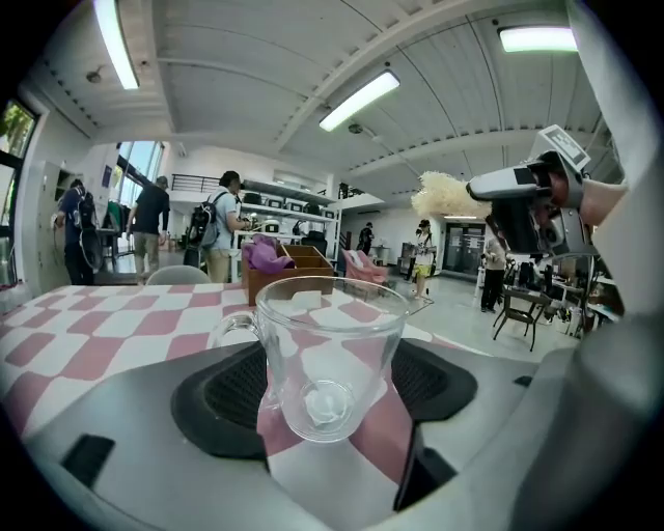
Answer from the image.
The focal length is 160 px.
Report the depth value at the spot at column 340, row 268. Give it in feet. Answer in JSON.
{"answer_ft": 11.5}
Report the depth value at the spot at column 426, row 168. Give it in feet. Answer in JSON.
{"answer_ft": 9.5}
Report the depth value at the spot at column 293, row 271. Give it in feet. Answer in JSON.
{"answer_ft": 1.0}
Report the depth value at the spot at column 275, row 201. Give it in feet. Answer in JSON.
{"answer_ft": 8.2}
